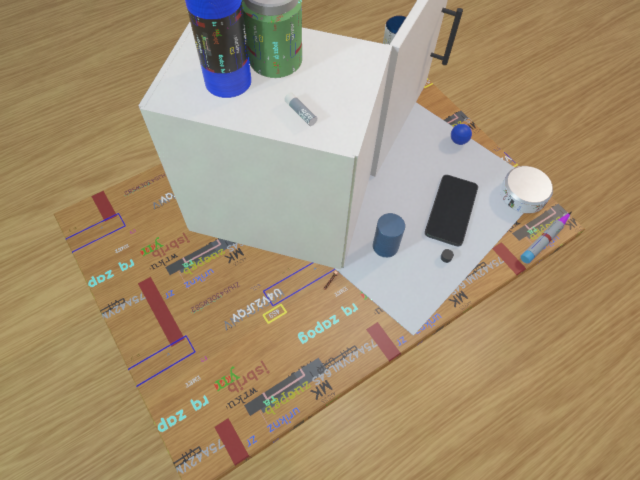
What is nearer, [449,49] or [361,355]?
[361,355]

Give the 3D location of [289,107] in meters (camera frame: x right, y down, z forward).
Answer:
(-0.038, -0.165, 0.644)

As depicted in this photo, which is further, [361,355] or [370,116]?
[361,355]

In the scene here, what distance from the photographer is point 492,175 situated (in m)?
0.967

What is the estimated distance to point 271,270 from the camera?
864 millimetres

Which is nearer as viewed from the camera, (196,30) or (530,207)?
(196,30)

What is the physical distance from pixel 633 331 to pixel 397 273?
1.192m

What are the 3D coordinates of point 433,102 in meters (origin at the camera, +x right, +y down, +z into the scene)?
(0.233, -0.282, 1.058)

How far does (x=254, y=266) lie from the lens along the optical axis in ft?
2.845

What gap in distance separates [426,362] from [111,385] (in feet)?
3.112

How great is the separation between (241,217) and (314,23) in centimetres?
180.8

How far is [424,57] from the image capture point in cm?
92.7

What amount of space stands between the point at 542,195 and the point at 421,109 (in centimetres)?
29.8

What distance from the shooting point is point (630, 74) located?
221.6 cm

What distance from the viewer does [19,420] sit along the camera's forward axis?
1.479 m

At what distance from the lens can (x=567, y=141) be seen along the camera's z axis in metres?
2.026

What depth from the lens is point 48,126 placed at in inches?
79.41
